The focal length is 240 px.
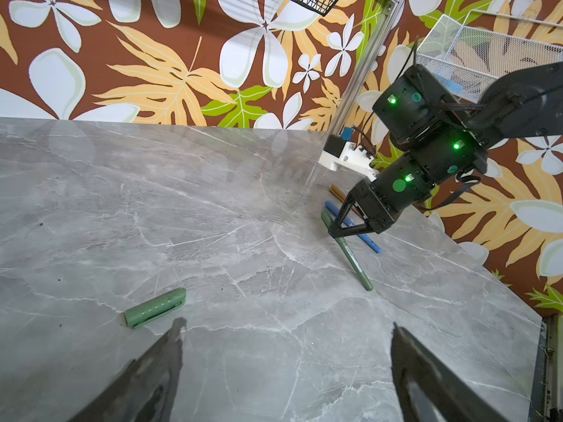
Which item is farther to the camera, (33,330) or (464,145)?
(464,145)

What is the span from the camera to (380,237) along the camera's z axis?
48.4 cm

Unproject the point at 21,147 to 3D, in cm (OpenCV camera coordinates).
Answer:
(-36.0, -8.3, 33.5)

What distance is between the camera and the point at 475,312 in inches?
16.67

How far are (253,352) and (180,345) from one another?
18.2 centimetres

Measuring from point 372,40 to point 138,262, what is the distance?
31.11 inches

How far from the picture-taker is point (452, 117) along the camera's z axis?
0.254 m

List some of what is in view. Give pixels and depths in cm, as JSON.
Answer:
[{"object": "green pen", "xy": [352, 259], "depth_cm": 37.9}, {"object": "blue pen", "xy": [370, 243], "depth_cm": 44.9}, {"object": "green cap", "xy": [154, 307], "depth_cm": 24.3}, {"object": "table", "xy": [133, 183], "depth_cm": 36.0}]

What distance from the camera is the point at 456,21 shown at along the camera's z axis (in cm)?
55.0

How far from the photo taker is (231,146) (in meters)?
0.533

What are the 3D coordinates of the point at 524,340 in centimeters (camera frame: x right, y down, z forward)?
(43.7, 21.7, 41.7)

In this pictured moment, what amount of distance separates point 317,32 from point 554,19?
18.06 inches

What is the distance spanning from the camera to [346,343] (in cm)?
29.8

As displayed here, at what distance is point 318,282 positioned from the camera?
0.349 metres

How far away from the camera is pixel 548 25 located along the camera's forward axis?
1.456 ft

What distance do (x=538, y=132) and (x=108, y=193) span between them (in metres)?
0.485

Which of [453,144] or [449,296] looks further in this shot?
[449,296]

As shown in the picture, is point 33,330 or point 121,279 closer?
point 33,330
